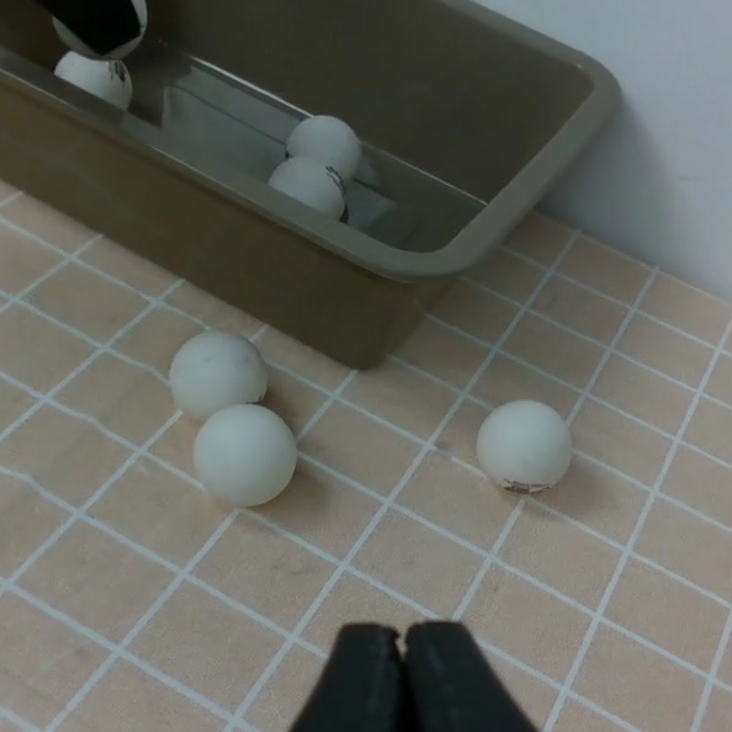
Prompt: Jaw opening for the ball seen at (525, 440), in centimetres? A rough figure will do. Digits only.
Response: 4

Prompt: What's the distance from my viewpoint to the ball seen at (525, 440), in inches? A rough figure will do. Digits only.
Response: 18

